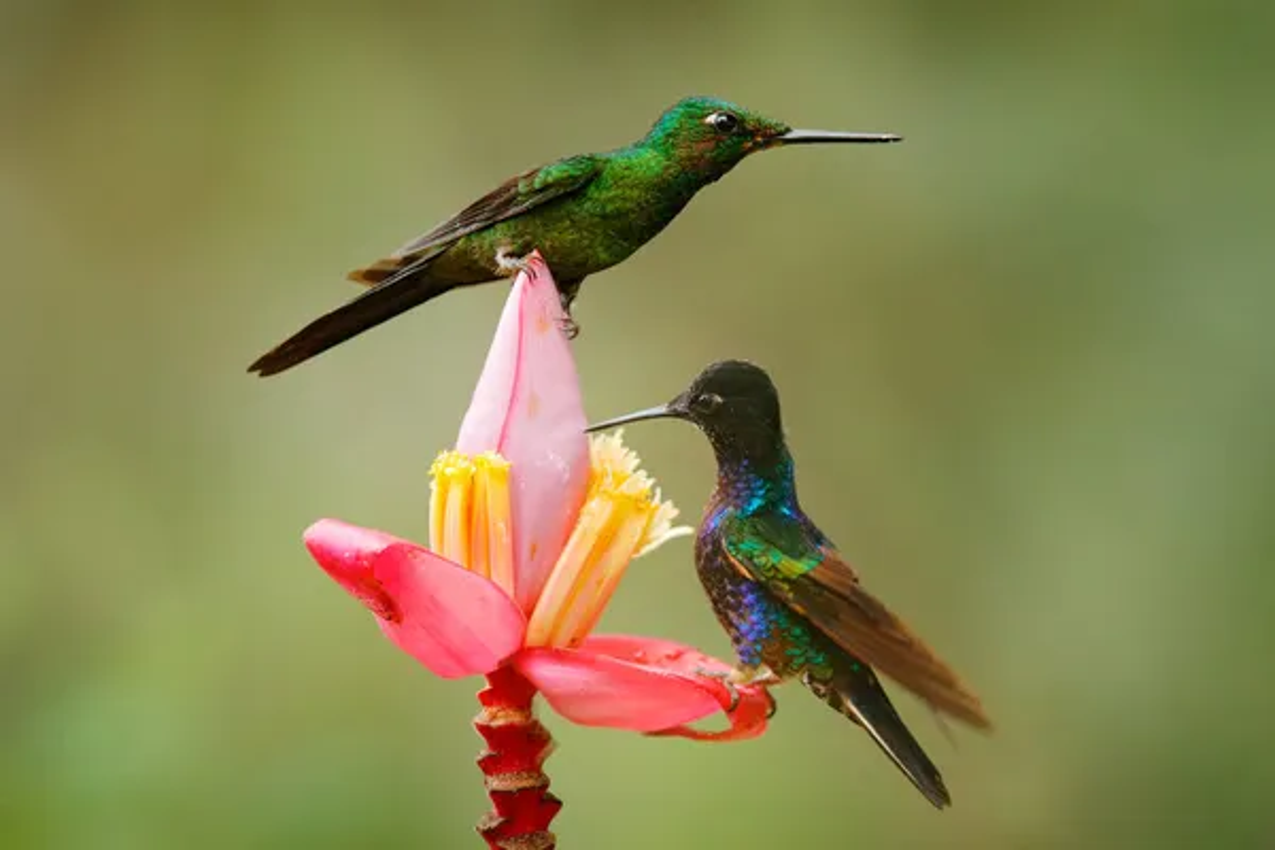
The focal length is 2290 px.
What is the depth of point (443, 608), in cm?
40.5
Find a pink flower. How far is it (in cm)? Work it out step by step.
Position in the image: (536, 551)
Opposite edges: (472, 402), (634, 729)
Size in the image = √((634 - 472)² + (729 - 402)²) = 365 px
Actual size ≈ 7.0 cm
Distance = focal length × actual size / size in the image = 2290 × 7.0 / 365 = 43.9 cm
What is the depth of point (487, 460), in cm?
43.2
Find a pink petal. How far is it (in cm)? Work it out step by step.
Position in the image: (534, 423)
Opposite edges: (530, 258), (534, 602)
Size in the image = √((534 - 530)² + (602 - 258)²) = 344 px
Actual size ≈ 6.6 cm
Distance = focal length × actual size / size in the image = 2290 × 6.6 / 344 = 43.9 cm
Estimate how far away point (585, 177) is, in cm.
48.7
